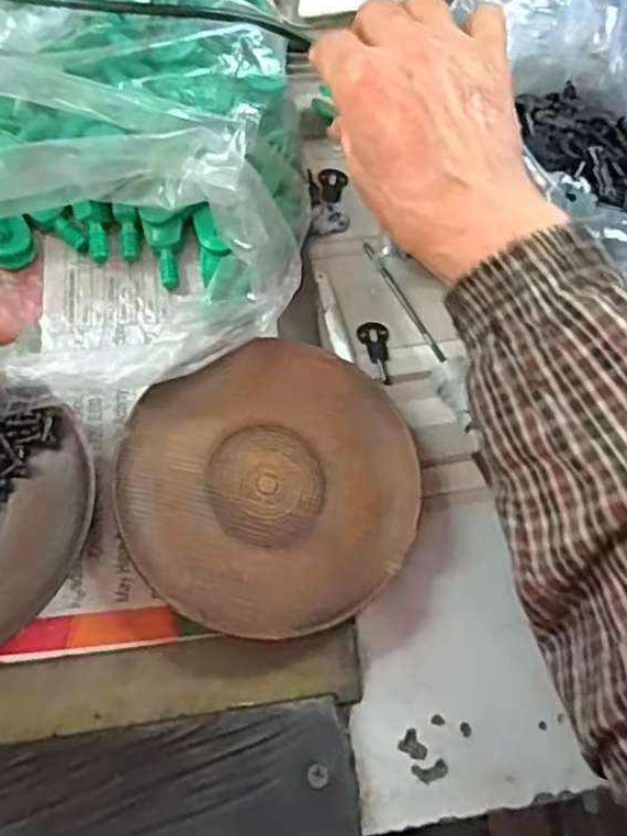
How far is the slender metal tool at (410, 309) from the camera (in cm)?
36.0
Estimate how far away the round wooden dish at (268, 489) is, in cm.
30.4
